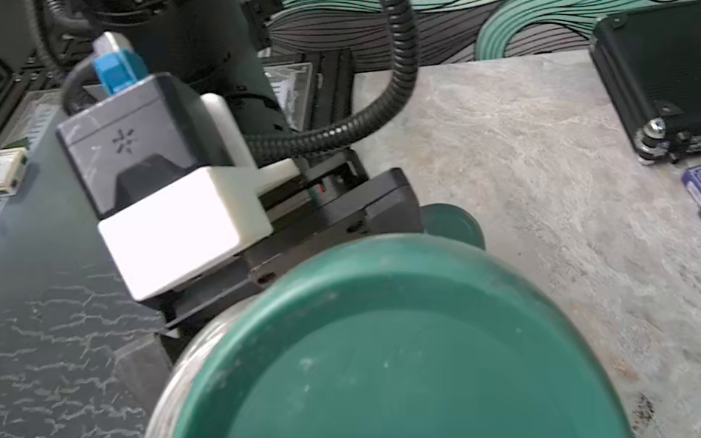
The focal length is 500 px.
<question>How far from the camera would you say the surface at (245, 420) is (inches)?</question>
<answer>~3.2 inches.</answer>
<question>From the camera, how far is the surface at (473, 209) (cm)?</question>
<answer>~58.5 centimeters.</answer>
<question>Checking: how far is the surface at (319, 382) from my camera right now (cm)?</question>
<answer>~8.0 centimeters.</answer>
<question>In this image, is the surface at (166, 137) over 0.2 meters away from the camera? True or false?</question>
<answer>False.</answer>
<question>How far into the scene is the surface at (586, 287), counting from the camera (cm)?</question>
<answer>~50.6 centimeters.</answer>
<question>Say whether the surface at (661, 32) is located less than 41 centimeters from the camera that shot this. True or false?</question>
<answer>False.</answer>
